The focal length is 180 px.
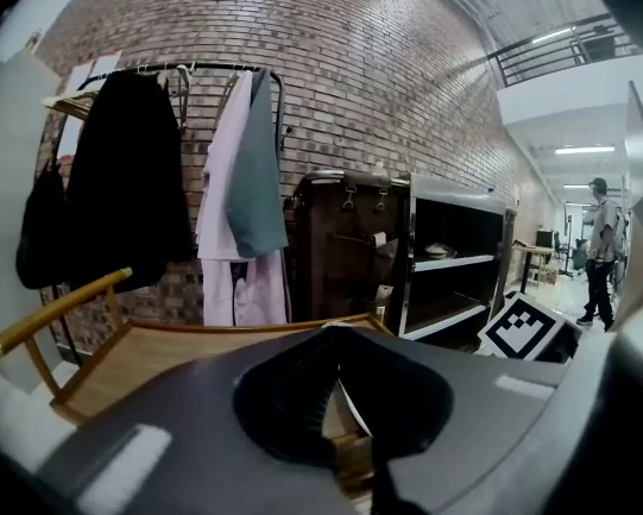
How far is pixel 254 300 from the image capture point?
508mm

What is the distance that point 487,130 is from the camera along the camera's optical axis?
128.0cm

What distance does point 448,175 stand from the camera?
114.5cm

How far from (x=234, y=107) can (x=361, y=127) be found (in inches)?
31.23

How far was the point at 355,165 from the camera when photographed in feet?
2.94

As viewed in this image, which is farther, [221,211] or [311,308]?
[311,308]

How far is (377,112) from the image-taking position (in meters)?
0.86

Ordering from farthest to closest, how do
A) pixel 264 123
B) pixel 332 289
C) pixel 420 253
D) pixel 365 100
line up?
1. pixel 365 100
2. pixel 420 253
3. pixel 332 289
4. pixel 264 123

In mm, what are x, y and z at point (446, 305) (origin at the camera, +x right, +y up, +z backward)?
(688, -280, -856)

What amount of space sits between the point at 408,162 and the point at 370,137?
321mm

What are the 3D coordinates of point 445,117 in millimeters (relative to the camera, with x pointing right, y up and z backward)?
(1028, 1180, -1038)

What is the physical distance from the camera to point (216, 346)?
1.147ft

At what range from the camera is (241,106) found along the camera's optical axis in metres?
0.33

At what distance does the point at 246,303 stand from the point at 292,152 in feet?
2.31

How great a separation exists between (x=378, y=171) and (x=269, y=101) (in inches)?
21.59

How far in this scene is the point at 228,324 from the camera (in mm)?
528

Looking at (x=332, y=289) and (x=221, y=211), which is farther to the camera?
(x=332, y=289)
